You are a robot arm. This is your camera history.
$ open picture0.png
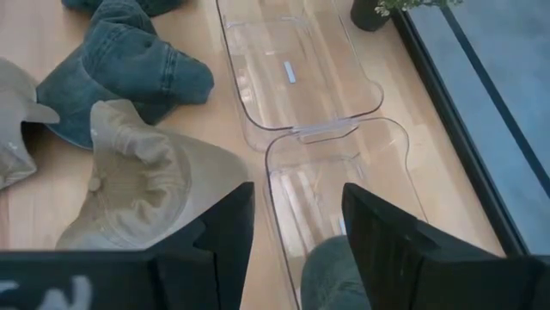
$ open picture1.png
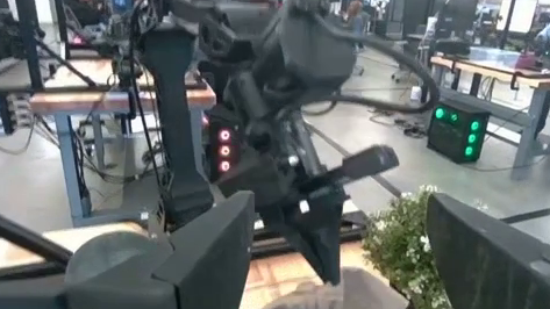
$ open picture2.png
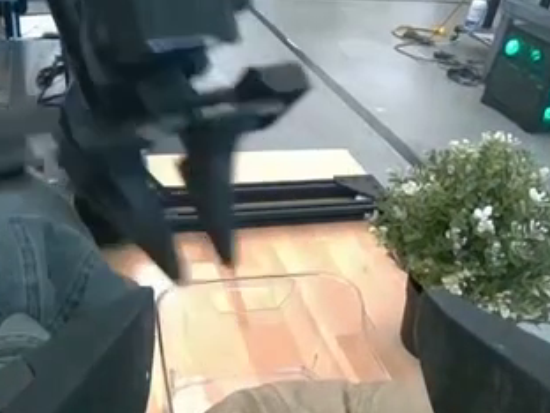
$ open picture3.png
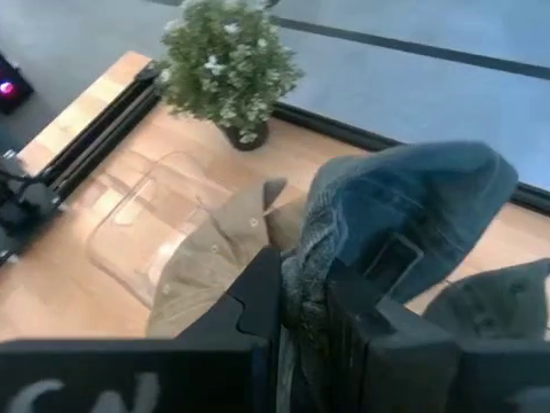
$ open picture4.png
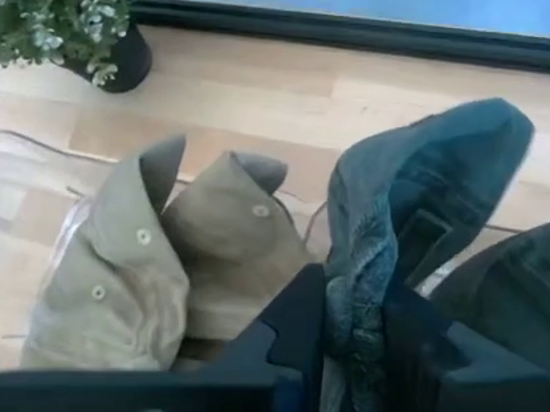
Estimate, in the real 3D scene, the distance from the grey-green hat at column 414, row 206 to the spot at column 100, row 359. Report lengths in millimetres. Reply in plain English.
The Euclidean distance from the grey-green hat at column 414, row 206 to the spot at column 100, row 359 measures 171 millimetres.

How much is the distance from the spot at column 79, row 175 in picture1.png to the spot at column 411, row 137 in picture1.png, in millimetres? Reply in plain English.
A string stretched from the spot at column 79, row 175 in picture1.png to the spot at column 411, row 137 in picture1.png would measure 3235 millimetres.

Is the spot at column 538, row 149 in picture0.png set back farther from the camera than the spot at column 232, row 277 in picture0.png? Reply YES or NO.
YES.

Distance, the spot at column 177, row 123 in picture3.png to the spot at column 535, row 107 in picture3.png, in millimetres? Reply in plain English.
Measured point to point, the spot at column 177, row 123 in picture3.png and the spot at column 535, row 107 in picture3.png are 1535 millimetres apart.

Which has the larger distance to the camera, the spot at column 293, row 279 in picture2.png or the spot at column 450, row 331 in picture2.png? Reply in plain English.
Checking the spot at column 293, row 279 in picture2.png against the spot at column 450, row 331 in picture2.png, the farther from the camera turns out to be the spot at column 293, row 279 in picture2.png.

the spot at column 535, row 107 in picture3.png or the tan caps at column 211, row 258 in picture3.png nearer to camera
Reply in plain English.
For the spot at column 535, row 107 in picture3.png versus the tan caps at column 211, row 258 in picture3.png, closer to the camera is the tan caps at column 211, row 258 in picture3.png.

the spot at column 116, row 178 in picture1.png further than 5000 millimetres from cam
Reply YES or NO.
NO.

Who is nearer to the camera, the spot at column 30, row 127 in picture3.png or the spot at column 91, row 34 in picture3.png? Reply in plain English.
For the spot at column 30, row 127 in picture3.png versus the spot at column 91, row 34 in picture3.png, closer to the camera is the spot at column 30, row 127 in picture3.png.

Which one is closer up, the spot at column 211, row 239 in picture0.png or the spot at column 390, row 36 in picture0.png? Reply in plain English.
Between the spot at column 211, row 239 in picture0.png and the spot at column 390, row 36 in picture0.png, the one that comes first in depth is the spot at column 211, row 239 in picture0.png.

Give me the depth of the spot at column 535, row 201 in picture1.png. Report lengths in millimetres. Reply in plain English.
The estimated depth of the spot at column 535, row 201 in picture1.png from the camera is 2750 millimetres.

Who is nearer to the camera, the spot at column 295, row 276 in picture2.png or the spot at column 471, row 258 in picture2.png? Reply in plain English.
From the camera's viewpoint, the closer of the spot at column 295, row 276 in picture2.png and the spot at column 471, row 258 in picture2.png is the spot at column 471, row 258 in picture2.png.

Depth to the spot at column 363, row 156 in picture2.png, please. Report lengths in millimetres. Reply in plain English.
The camera is separated from the spot at column 363, row 156 in picture2.png by 2886 millimetres.

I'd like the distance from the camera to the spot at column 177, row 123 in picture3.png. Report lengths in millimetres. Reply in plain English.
The spot at column 177, row 123 in picture3.png is at a depth of 658 millimetres.

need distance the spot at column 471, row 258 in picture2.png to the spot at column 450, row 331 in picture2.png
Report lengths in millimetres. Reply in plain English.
From the spot at column 471, row 258 in picture2.png to the spot at column 450, row 331 in picture2.png it is 395 millimetres.

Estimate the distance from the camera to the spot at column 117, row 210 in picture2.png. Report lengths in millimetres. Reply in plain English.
The distance from the camera to the spot at column 117, row 210 in picture2.png is 281 millimetres.

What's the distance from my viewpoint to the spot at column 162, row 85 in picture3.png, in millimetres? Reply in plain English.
The distance between the lens and the spot at column 162, row 85 in picture3.png is 479 millimetres.

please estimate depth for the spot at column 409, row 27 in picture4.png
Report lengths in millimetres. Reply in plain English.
The estimated depth of the spot at column 409, row 27 in picture4.png from the camera is 374 millimetres.

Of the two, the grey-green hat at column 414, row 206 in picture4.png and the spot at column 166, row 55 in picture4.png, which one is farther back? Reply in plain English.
Between the grey-green hat at column 414, row 206 in picture4.png and the spot at column 166, row 55 in picture4.png, the more distant from the lens is the spot at column 166, row 55 in picture4.png.

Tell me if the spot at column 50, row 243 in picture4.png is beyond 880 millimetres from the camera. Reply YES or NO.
NO.

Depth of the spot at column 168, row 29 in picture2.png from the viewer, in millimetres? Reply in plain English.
The spot at column 168, row 29 in picture2.png lies at roughly 239 millimetres from the camera.

